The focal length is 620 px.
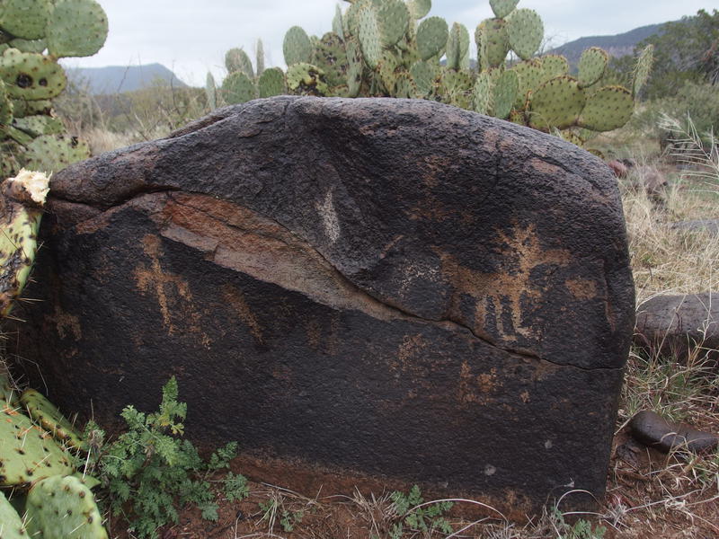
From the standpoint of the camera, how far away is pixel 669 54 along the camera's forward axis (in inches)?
603

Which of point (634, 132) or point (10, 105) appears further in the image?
point (634, 132)

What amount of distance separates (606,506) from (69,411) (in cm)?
205

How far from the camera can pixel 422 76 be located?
529 cm

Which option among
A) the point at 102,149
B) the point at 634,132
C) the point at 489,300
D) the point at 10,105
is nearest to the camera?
the point at 489,300

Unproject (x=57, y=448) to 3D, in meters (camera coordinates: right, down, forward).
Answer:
(-1.01, 0.60, 2.06)

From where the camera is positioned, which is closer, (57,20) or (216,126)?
(216,126)

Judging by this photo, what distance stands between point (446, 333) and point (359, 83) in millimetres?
3138

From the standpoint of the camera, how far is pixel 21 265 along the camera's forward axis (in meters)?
1.99

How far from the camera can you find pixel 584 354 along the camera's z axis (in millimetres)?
2004

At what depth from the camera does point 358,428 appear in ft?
7.19

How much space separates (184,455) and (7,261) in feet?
2.84

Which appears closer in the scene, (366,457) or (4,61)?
(366,457)

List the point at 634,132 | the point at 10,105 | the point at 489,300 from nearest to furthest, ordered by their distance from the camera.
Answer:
the point at 489,300 < the point at 10,105 < the point at 634,132

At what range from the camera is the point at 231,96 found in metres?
5.42

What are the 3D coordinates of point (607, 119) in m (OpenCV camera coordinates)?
(2.17, -1.31, 5.40)

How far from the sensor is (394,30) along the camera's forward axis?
5.00 m

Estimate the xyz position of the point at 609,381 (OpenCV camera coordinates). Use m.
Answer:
(0.83, 0.37, 2.03)

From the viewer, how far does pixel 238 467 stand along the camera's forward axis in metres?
2.32

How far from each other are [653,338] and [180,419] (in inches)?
86.1

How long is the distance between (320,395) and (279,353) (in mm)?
209

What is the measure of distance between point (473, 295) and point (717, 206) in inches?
177

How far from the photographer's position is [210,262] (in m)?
2.12
